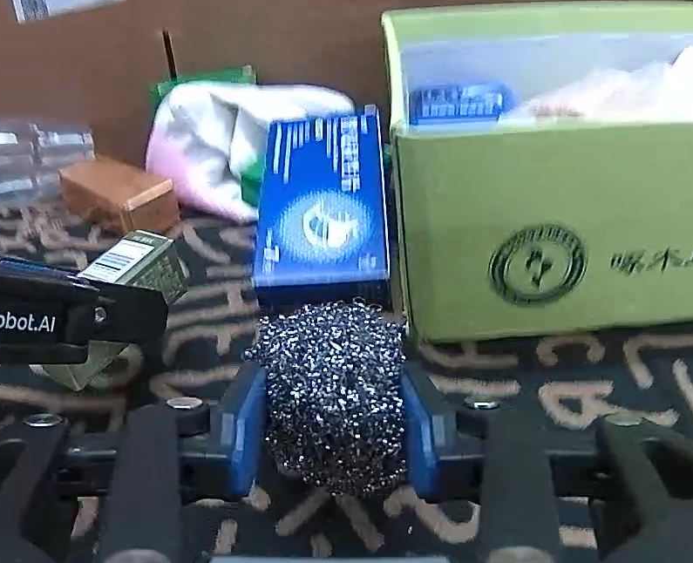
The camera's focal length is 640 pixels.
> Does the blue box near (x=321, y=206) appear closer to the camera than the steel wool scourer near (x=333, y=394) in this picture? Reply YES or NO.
NO.
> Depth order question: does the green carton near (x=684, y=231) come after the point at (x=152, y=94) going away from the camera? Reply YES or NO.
NO.
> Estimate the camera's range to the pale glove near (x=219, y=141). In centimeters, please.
Approx. 33.7 centimeters.
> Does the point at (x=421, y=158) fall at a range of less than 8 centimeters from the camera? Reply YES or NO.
NO.
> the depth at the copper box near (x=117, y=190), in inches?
Approx. 12.9 inches.
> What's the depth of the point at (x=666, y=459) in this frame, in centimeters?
Approx. 8.1 centimeters.
